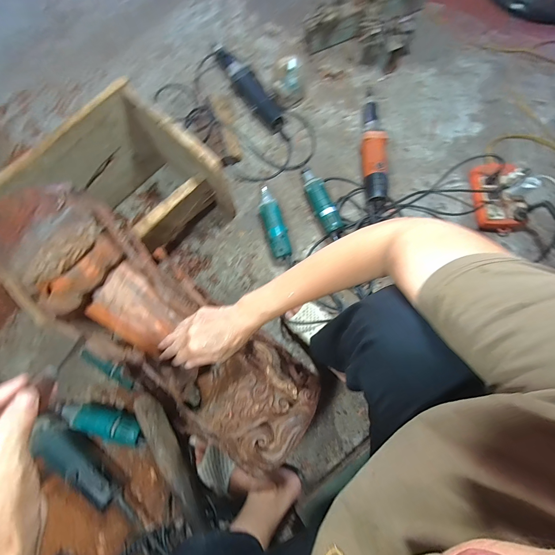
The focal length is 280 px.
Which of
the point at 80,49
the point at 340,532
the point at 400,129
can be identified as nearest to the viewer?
the point at 340,532

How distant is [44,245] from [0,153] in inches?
30.33

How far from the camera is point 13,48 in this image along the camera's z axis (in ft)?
3.252

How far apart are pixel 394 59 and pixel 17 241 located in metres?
1.047

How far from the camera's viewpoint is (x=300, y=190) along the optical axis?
774mm

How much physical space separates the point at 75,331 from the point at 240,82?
789 mm

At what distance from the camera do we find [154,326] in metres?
0.466

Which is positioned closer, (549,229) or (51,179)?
(51,179)

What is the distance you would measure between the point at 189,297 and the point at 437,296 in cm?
37.8

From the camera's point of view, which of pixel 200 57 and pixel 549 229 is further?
pixel 200 57

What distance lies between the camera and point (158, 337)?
0.469 metres

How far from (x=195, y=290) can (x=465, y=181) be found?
772 millimetres

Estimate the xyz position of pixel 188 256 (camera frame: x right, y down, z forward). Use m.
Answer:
(-0.235, -0.056, 0.744)

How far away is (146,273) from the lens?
1.540 feet

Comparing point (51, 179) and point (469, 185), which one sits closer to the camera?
point (51, 179)

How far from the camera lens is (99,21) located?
3.280ft

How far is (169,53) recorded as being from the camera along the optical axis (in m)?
0.938

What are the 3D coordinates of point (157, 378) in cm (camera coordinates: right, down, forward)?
(-18.7, 15.7, 43.8)

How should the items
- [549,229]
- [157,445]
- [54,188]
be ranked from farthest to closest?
[549,229] → [157,445] → [54,188]

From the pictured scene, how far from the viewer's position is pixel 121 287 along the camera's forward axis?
45.9cm

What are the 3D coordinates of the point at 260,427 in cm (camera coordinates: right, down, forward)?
(-2.7, 24.4, 45.8)

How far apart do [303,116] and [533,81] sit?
0.712 meters

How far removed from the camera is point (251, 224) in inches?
29.72
